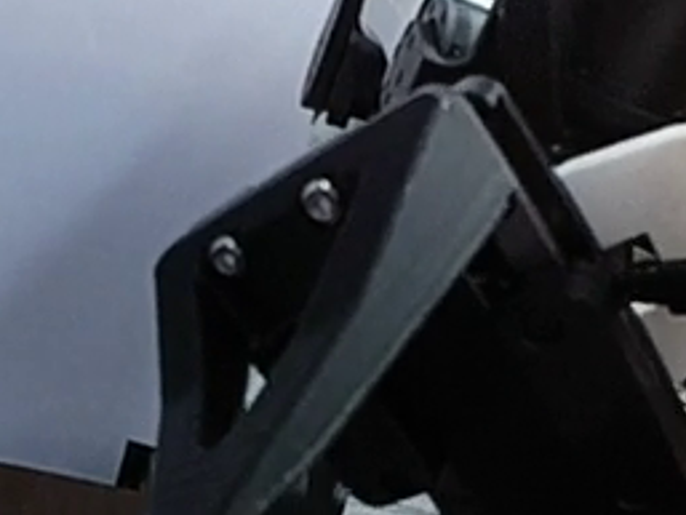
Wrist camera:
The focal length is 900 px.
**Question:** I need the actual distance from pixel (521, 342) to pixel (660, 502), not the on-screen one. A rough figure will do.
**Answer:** 4 centimetres.

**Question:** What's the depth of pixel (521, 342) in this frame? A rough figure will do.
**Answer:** 16 centimetres.

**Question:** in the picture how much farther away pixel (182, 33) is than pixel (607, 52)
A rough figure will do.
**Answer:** 48 centimetres.

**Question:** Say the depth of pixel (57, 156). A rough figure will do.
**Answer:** 69 centimetres.

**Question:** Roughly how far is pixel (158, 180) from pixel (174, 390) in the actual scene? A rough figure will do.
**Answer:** 60 centimetres.

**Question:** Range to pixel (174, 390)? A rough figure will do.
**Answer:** 13 centimetres.

